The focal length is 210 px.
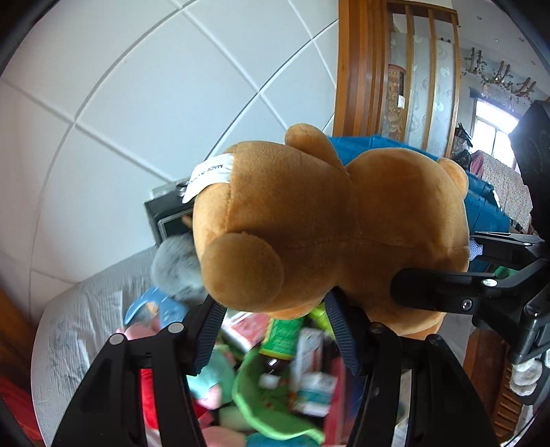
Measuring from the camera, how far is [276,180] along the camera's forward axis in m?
0.082

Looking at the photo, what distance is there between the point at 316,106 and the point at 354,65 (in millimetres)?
344

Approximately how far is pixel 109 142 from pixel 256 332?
1.908 ft

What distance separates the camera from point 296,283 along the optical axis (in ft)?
0.273

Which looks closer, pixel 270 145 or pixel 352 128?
pixel 270 145

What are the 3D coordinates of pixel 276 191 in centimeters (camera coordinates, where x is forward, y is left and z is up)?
(8.1, -0.1, 1.2)

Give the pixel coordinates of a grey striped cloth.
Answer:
[78,326]

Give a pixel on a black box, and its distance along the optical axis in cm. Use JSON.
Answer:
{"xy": [168, 212], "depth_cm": 43.5}

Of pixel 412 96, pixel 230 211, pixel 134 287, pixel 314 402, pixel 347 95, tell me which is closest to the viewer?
pixel 230 211

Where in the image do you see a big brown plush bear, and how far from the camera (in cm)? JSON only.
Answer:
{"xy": [326, 234], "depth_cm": 8.8}

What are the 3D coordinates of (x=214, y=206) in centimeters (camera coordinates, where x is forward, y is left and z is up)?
(8.2, 2.4, 0.7)

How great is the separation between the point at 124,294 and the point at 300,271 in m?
0.555

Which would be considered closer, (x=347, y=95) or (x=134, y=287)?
(x=134, y=287)

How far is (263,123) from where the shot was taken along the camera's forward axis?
0.714 meters

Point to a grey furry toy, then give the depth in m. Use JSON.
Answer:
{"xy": [175, 268], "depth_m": 0.303}

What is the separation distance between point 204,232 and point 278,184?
1.39 inches

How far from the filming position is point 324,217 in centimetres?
8.8

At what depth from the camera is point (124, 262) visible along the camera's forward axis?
52.5 centimetres

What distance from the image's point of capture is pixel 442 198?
0.081 metres

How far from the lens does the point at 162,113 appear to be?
1.569 feet

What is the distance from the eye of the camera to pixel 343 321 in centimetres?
8.3
